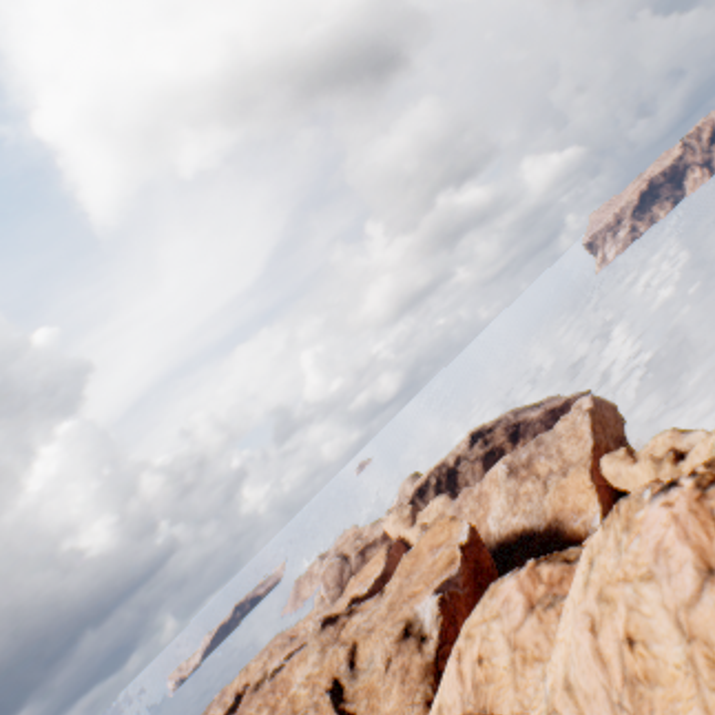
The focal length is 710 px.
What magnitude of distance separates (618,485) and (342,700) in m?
31.4

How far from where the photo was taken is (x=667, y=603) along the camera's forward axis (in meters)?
24.7

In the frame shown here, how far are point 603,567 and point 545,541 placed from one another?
50623 millimetres

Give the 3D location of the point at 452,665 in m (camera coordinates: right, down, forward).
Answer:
(5.30, 15.53, 40.92)

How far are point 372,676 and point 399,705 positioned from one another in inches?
301

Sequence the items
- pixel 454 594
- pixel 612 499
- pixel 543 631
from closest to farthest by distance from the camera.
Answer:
pixel 543 631
pixel 454 594
pixel 612 499

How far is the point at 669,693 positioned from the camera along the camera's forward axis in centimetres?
2416

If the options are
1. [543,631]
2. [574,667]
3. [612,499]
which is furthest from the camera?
[612,499]

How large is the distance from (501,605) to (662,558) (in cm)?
1661

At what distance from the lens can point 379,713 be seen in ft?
182

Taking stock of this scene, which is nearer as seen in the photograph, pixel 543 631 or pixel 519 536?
pixel 543 631

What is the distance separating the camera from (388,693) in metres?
55.8

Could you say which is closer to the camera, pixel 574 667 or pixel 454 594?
pixel 574 667

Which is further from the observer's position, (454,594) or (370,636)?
(370,636)

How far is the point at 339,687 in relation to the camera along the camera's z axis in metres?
62.7

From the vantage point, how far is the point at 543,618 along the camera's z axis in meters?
38.2

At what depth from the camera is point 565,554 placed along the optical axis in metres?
41.2

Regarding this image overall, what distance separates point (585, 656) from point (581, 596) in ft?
6.47

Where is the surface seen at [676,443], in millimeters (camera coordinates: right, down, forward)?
(30192, 7502, 67281)

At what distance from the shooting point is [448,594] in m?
56.1

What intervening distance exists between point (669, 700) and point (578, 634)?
383 centimetres

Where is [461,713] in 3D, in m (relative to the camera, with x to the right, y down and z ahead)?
(4.95, 15.44, 35.43)

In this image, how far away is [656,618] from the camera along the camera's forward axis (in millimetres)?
24980
